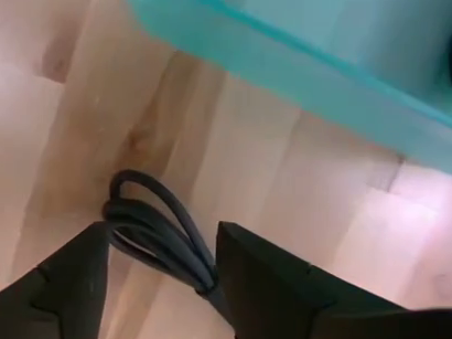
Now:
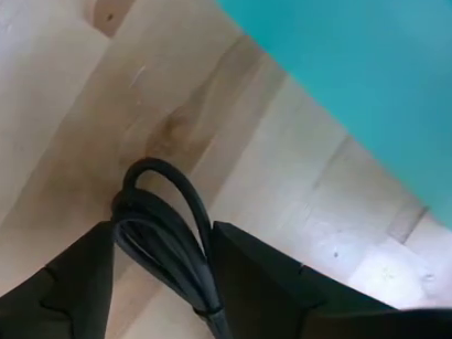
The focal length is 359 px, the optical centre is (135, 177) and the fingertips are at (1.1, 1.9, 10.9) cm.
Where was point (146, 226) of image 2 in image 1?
[138, 229]
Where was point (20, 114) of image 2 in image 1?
[6, 162]
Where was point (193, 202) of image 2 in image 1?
[172, 204]
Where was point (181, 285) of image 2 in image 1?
[176, 272]
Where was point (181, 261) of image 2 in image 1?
[174, 253]
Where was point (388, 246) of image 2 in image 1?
[374, 197]
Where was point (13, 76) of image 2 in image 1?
out of view
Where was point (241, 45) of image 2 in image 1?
[179, 58]
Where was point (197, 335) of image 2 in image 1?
[208, 316]
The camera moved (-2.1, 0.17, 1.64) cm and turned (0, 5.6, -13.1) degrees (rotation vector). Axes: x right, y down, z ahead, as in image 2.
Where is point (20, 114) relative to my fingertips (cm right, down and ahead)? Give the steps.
Match in image 1: (6, 162)
Lens distortion: small
With the camera's turn undone = (6, 162) rotated by (0, -5.6, 13.1) degrees = (-28, 127)
Shift in x = -28 - 20 = -48 px
Pixels from centre = -28 - 135 = -163 px
Depth = (focal length * move right - pixels from centre * move ahead) / shift = (359 * (-2.1) - (-163) * 1.64) / (-48) = (-753.9 - (-267.32)) / (-48) = -486.58 / (-48) = 10.1 cm
Right of the camera = (x - centre x) * depth / focal length = (20 - 135) * 10.1 / 359 = -3.2 cm
Down from the camera = (y - centre y) * depth / focal length = (114 - 177) * 10.1 / 359 = -1.8 cm
Offset = (right, down, depth) - fingertips = (-3.2, -1.8, 10.1) - (1.1, 1.9, 10.9) = (-4.3, -3.7, -0.8) cm
If I closed now, would that point be between the fingertips? no
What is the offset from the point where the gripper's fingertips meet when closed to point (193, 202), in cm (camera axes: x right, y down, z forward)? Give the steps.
Match in image 1: (172, 204)
Lens distortion: small
With the camera's turn undone = (172, 204) rotated by (0, -5.6, 13.1) degrees = (130, 208)
Shift in x = 130 - 193 = -63 px
Pixels from centre = 130 - 135 = -5 px
Depth = (focal length * move right - pixels from centre * move ahead) / shift = (359 * (-2.1) - (-5) * 1.64) / (-63) = (-753.9 - (-8.2)) / (-63) = -745.7 / (-63) = 11.8 cm
Right of the camera = (x - centre x) * depth / focal length = (193 - 135) * 11.8 / 359 = 1.9 cm
Down from the camera = (y - centre y) * depth / focal length = (202 - 177) * 11.8 / 359 = 0.8 cm
Offset = (right, down, depth) - fingertips = (1.9, 0.8, 11.8) - (1.1, 1.9, 10.9) = (0.8, -1.1, 0.9) cm
If I closed now, would that point be between the fingertips? maybe
